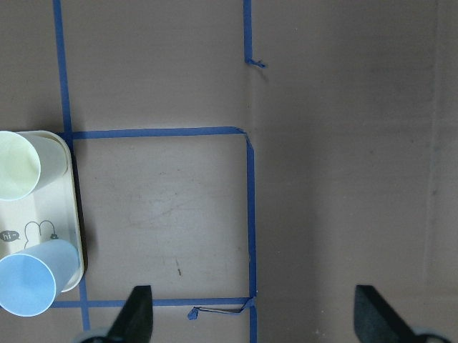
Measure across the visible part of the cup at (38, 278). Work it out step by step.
Actual size ≈ 7.2 cm
Edges: (28, 248), (49, 306)
Size in pixels = √((49 - 28)² + (306 - 248)²) = 62 px
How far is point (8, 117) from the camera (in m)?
0.438
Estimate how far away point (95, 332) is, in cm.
47.7
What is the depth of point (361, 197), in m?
0.442
